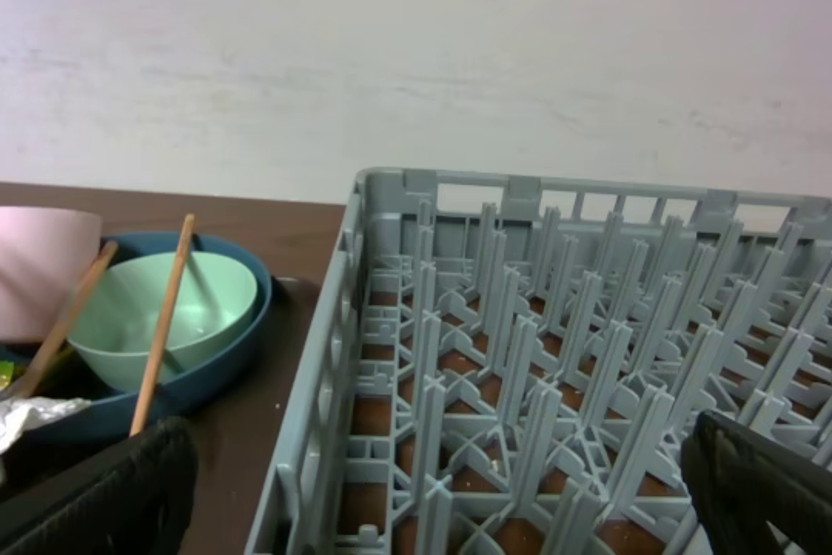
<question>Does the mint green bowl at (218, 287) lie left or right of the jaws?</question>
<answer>Left</answer>
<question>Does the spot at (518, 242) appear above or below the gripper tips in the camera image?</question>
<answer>Above</answer>
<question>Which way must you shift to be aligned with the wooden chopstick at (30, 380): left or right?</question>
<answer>Left</answer>
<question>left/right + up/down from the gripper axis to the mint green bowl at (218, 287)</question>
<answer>Left 162 mm, down 92 mm</answer>
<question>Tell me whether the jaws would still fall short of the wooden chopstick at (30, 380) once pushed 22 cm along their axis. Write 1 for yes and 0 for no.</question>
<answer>0</answer>
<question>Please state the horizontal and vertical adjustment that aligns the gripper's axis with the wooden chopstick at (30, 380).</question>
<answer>Left 208 mm, down 84 mm</answer>
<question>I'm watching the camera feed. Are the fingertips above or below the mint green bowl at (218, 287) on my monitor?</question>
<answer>Below</answer>
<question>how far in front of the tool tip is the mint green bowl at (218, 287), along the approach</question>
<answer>263 mm</answer>
